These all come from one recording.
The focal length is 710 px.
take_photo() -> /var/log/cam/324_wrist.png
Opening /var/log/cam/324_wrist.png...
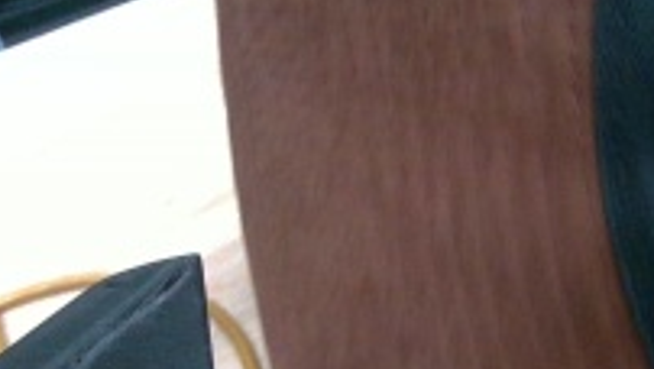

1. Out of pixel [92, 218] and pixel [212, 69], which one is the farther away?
It's pixel [212, 69].
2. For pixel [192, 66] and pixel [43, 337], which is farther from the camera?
Pixel [192, 66] is further.
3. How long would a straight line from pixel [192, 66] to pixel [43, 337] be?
About 0.364 m apart.
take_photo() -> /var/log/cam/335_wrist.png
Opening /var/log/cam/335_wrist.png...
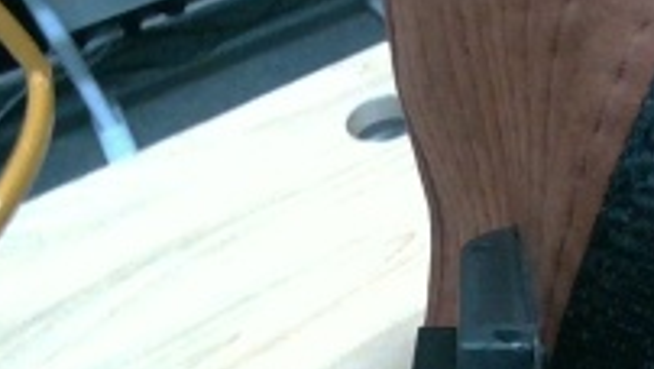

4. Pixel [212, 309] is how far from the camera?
Looks like 0.357 m.
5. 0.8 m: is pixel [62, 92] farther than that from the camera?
Yes.
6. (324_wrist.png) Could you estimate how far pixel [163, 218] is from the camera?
0.342 m, roughly.
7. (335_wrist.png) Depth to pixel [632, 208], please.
0.067 m, roughly.
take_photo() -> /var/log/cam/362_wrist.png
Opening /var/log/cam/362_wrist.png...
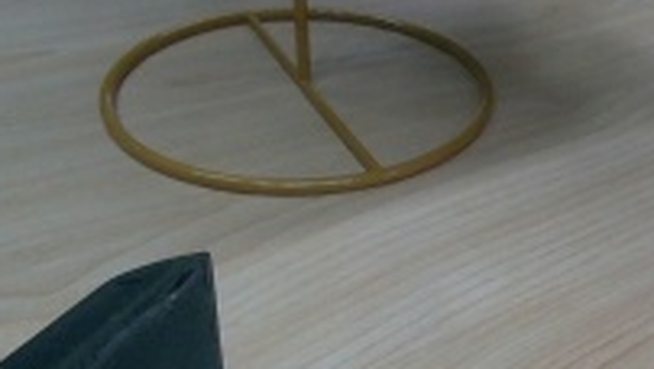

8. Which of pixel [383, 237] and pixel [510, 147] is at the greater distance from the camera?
It's pixel [510, 147].
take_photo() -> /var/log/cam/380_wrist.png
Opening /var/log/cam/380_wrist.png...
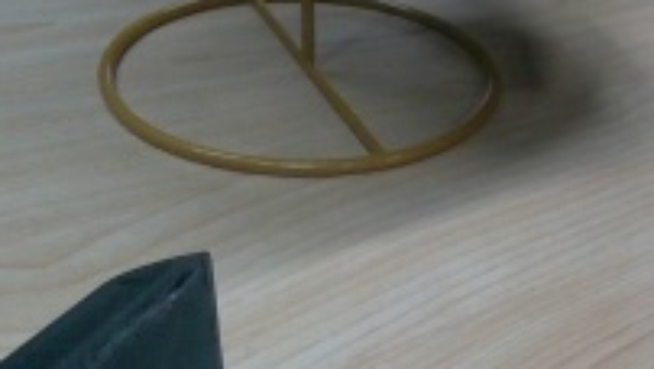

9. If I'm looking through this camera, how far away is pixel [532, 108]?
Around 0.292 m.
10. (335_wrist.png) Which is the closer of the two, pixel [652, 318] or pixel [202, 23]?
Pixel [652, 318] is closest.
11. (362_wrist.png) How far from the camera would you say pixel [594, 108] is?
0.302 m from the camera.
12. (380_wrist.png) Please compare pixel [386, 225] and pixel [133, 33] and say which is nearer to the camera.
Pixel [386, 225], I think.
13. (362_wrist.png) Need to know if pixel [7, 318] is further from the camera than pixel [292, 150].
No.
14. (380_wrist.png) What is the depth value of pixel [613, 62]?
Approximately 0.329 m.
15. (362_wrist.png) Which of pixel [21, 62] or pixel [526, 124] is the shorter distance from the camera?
Going with pixel [526, 124].
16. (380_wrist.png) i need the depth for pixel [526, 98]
Roughly 0.299 m from the viewpoint.
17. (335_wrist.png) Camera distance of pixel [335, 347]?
About 0.316 m.
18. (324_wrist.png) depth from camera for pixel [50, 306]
Looks like 0.313 m.
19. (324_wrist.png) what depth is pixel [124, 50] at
Maybe 0.454 m.
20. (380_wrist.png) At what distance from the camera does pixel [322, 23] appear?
Estimated at 0.353 m.
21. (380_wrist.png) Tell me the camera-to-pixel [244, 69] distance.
That's 0.313 m.
